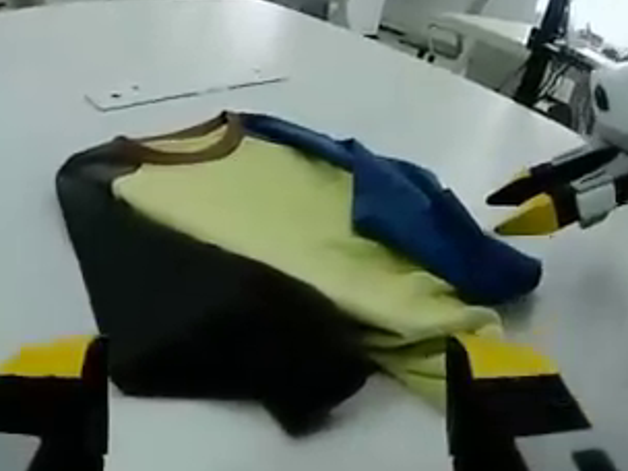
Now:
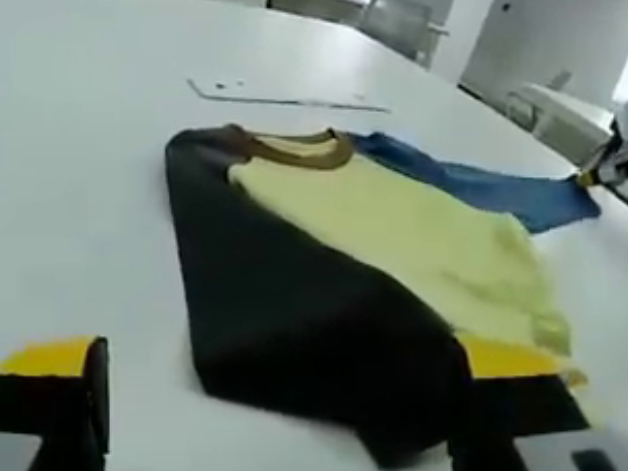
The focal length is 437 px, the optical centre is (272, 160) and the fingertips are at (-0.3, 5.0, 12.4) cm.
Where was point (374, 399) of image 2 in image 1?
[275, 373]
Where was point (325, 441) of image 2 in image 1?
[236, 418]
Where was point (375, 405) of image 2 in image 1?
[277, 378]
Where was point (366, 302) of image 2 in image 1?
[252, 289]
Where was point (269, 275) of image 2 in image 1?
[156, 279]
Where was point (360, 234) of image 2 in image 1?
[240, 224]
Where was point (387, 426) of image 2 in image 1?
[291, 398]
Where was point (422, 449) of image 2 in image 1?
[326, 412]
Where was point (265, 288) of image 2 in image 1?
[154, 291]
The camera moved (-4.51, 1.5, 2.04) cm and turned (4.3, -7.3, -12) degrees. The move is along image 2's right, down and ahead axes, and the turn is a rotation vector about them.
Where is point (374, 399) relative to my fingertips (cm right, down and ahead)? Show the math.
Same point in image 1: (275, 373)
Lens distortion: too large to triangulate
Estimated depth ≈ 16.7 cm
Right of the camera ≈ 4.5 cm
Down from the camera ≈ 10.5 cm
Offset = (right, down, depth) − fingertips = (4.5, 10.5, 16.7) − (-0.3, 5.0, 12.4) = (4.8, 5.5, 4.3) cm
Between the fingers? no
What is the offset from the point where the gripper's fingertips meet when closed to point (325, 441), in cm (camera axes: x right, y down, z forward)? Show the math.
Same point in image 1: (236, 418)
Lens distortion: too large to triangulate
Estimated depth ≈ 15.9 cm
Right of the camera ≈ 2.3 cm
Down from the camera ≈ 12.1 cm
Offset = (right, down, depth) − fingertips = (2.3, 12.1, 15.9) − (-0.3, 5.0, 12.4) = (2.6, 7.1, 3.5) cm
Between the fingers? no
